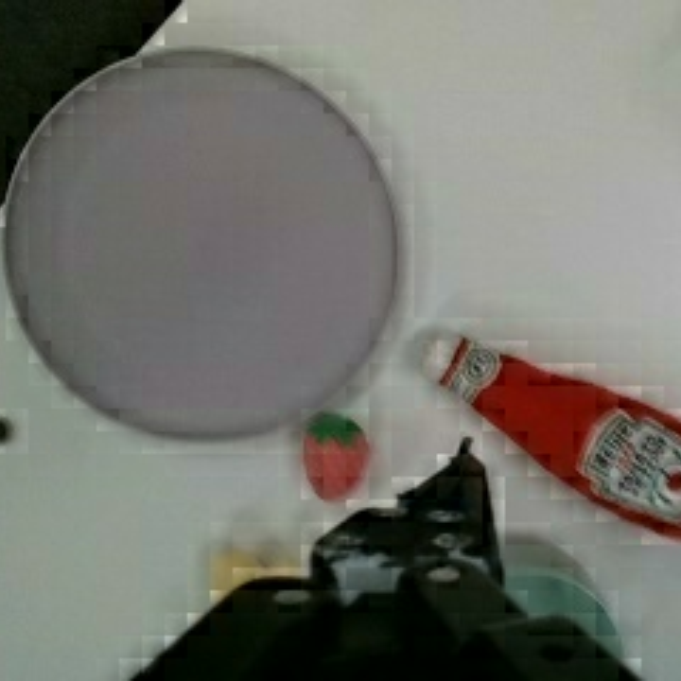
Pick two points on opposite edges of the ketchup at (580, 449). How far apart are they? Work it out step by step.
Real size ≈ 6.1 cm
Opposite edges: (567, 484), (605, 389)
Size in the image = √((605 - 567)² + (484 - 389)²) = 102 px
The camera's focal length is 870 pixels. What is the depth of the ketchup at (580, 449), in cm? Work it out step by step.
Depth = focal length · real size / size in the image = 870 · 6.1 / 102 = 52.0 cm
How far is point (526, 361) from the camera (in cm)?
57.4
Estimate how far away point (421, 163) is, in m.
0.58
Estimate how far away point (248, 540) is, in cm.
56.7
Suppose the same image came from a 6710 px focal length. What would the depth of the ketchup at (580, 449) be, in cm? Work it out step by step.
Depth = focal length · real size / size in the image = 6710 · 6.1 / 102 = 401.3 cm
